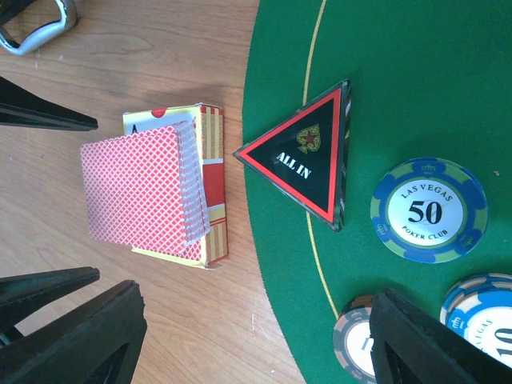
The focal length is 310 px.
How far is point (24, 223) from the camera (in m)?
0.325
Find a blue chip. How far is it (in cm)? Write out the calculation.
Pixel: (429, 206)
Endpoints: (429, 158), (429, 262)
Span in the image = 262 - 158 = 104 px
Physical span ≈ 4.0 cm
Depth = focal length * physical span / span in the image = 310 * 4.0 / 104 = 11.9 cm
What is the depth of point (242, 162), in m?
0.166
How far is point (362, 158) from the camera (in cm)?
14.4
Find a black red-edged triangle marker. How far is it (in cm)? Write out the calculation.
Pixel: (301, 155)
Endpoints: (285, 193), (351, 105)
Span in the image = sqrt((351 - 285)^2 + (193 - 105)^2) = 110 px
Physical span ≈ 5.1 cm
Depth = focal length * physical span / span in the image = 310 * 5.1 / 110 = 14.4 cm
